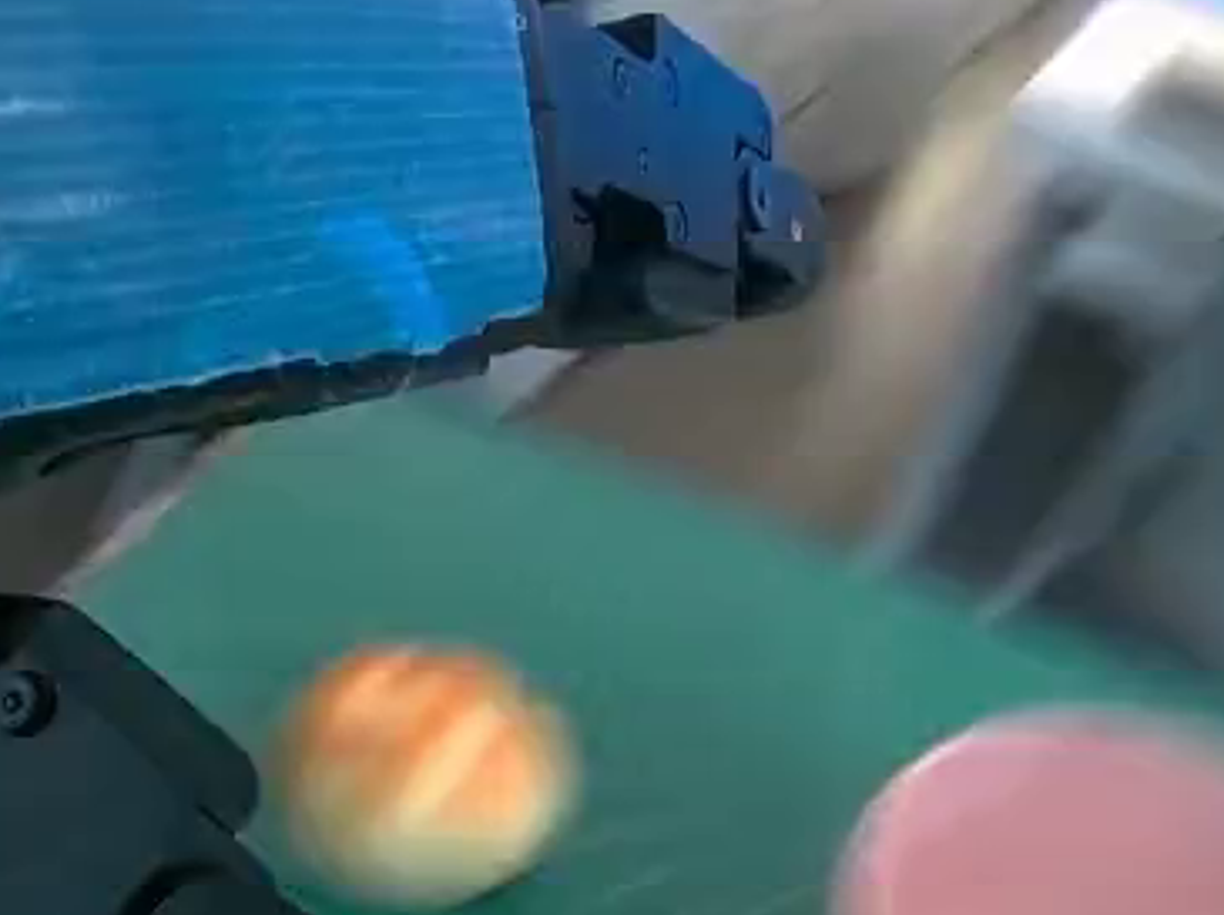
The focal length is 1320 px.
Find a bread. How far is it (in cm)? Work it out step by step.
Location: (424, 765)
Edge pixels: (427, 648), (427, 906)
Apparent size = 906 − 648 = 258 px
Real size ≈ 6.9 cm
Depth = focal length × real size ÷ apparent size = 1320 × 6.9 ÷ 258 = 35.3 cm
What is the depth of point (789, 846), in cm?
40.4
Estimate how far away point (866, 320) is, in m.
2.18
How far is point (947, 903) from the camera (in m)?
0.33
